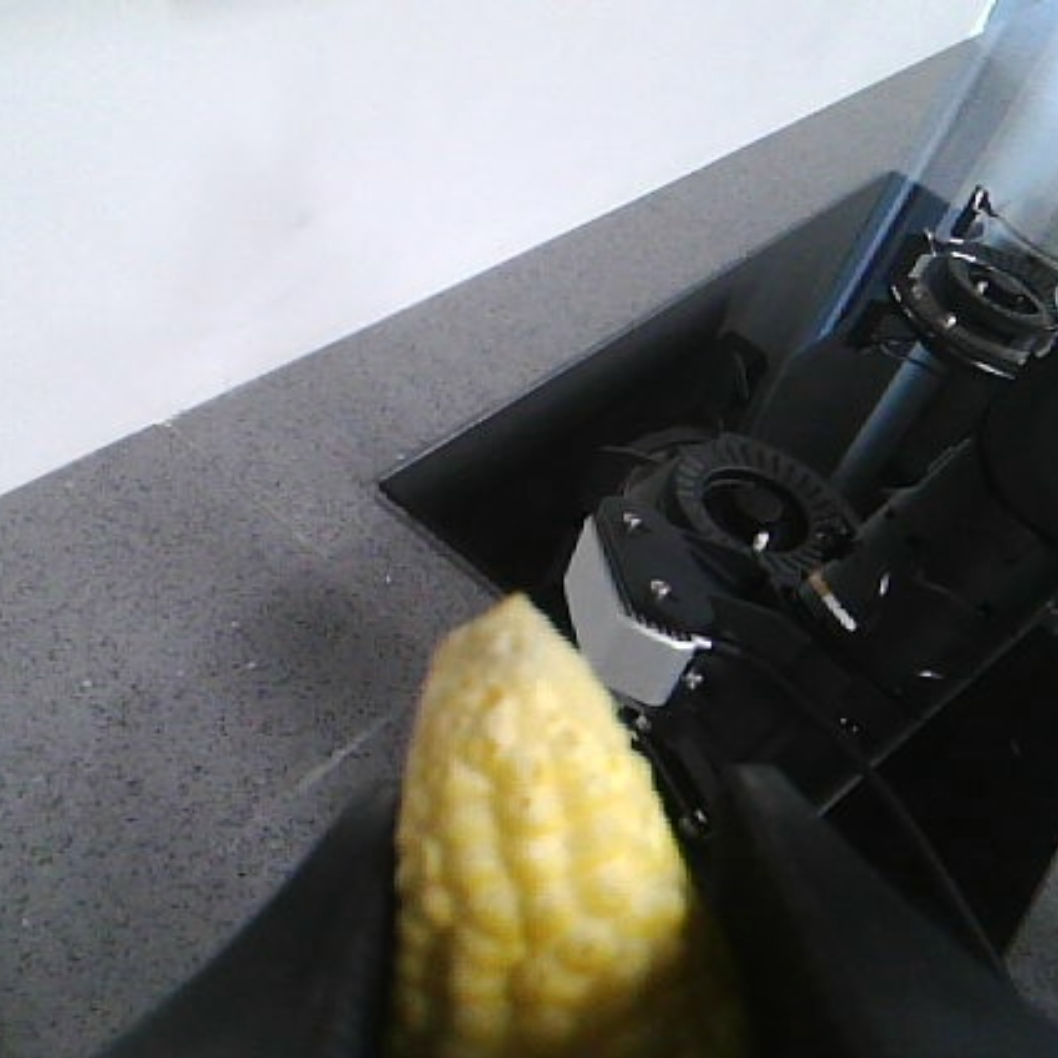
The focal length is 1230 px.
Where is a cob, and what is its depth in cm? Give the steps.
Pixel: (567, 1041)
Endpoints: (397, 897), (694, 897)
Apparent size = 694 - 397 = 297 px
True size ≈ 2.2 cm
Distance = focal length * true size / apparent size = 1230 * 2.2 / 297 = 9.1 cm
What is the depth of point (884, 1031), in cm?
7.7
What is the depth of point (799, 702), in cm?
35.9
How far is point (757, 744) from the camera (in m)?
0.368
